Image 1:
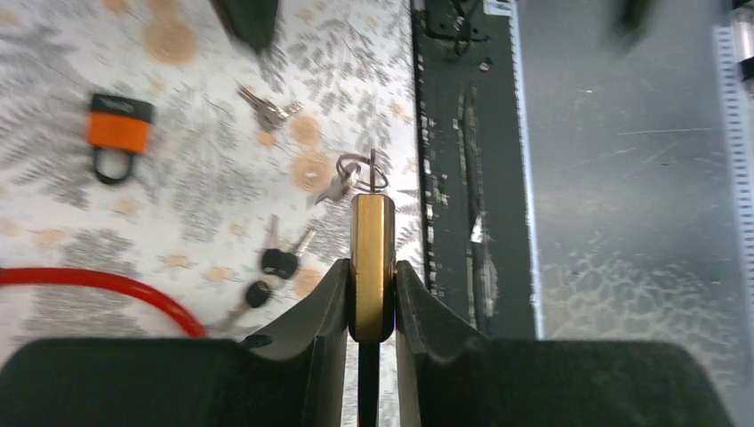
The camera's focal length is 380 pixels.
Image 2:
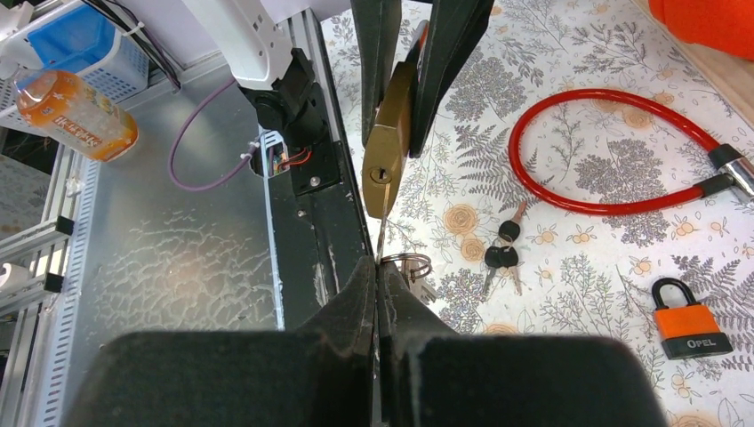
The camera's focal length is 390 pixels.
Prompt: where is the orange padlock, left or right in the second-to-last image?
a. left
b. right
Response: a

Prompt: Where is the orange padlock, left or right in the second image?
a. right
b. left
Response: a

